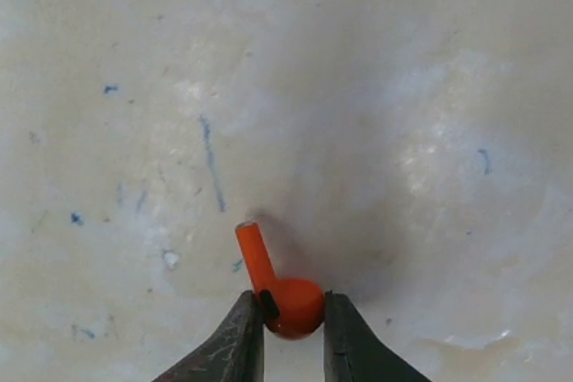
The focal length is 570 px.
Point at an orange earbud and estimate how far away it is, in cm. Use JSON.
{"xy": [293, 301], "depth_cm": 13.7}
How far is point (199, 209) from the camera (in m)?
0.144
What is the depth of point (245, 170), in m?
0.139
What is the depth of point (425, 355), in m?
0.159
